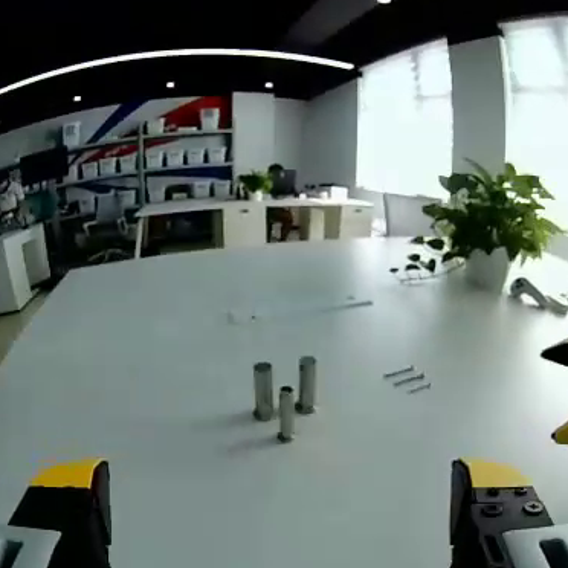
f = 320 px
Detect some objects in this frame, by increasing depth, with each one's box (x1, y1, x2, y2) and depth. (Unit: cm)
- metal cylinder: [278, 386, 295, 443]; 29.4 cm
- metal cylinder: [295, 356, 316, 415]; 33.2 cm
- metal cylinder: [253, 362, 275, 421]; 33.9 cm
- green potted plant: [415, 159, 565, 290]; 67.3 cm
- white office chair: [383, 192, 441, 237]; 164.1 cm
- computer monitor: [20, 147, 69, 186]; 280.2 cm
- green potted plant: [238, 171, 272, 202]; 323.4 cm
- white storage bin: [145, 150, 163, 169]; 450.6 cm
- white storage bin: [200, 108, 220, 131]; 451.8 cm
- white storage bin: [165, 150, 185, 166]; 458.1 cm
- white storage bin: [186, 148, 205, 165]; 468.1 cm
- white storage bin: [208, 147, 228, 163]; 484.3 cm
- white storage bin: [192, 182, 211, 198]; 487.3 cm

